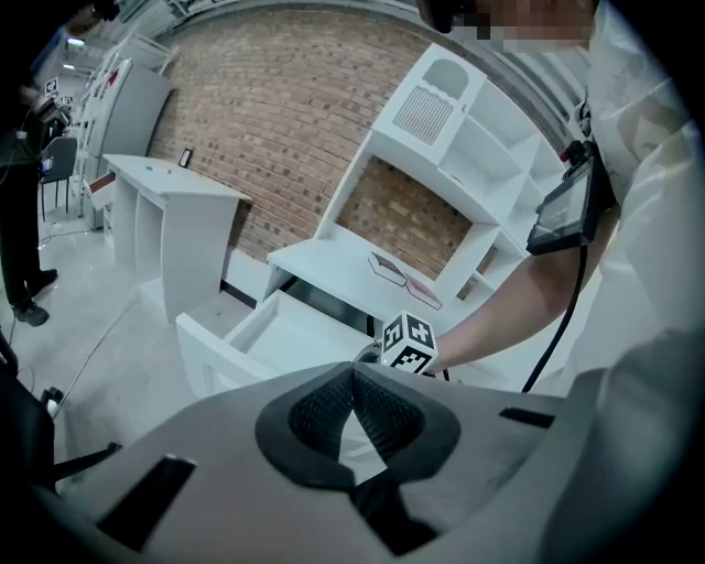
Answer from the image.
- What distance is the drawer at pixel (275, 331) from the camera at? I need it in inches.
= 17
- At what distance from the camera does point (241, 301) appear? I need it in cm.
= 118
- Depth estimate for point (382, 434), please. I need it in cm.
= 7
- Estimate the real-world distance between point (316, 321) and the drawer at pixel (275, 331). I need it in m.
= 0.12
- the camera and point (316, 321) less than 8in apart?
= No
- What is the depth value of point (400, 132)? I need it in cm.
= 52
